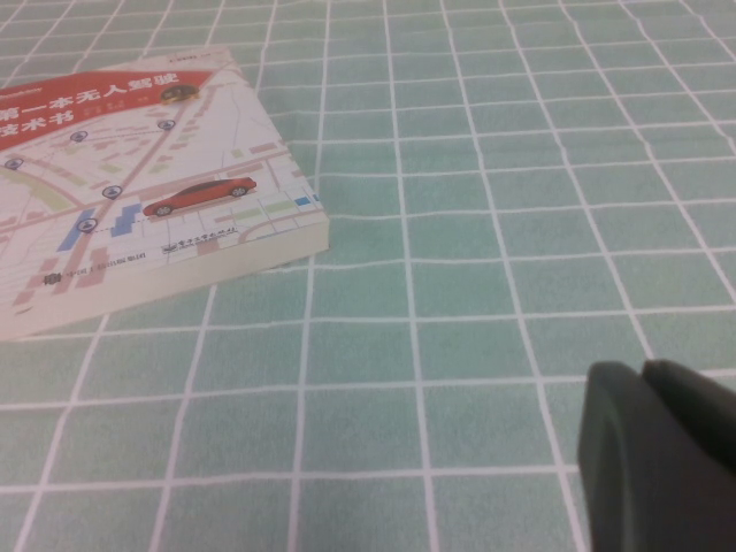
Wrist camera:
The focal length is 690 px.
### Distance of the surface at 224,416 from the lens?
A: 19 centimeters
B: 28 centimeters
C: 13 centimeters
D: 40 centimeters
B: 28 centimeters

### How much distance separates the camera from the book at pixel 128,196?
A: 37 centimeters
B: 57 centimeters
A: 37 centimeters

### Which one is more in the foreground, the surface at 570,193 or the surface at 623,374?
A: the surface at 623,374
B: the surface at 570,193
A: the surface at 623,374

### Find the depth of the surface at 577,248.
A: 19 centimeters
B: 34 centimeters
B: 34 centimeters

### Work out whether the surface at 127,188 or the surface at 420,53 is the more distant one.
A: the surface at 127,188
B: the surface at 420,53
B: the surface at 420,53

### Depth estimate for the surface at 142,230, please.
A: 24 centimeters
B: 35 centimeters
B: 35 centimeters

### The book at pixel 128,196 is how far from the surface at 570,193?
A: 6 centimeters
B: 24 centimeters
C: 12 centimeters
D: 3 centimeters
B: 24 centimeters

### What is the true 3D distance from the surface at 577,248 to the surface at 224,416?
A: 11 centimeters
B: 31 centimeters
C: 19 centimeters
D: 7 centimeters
C: 19 centimeters

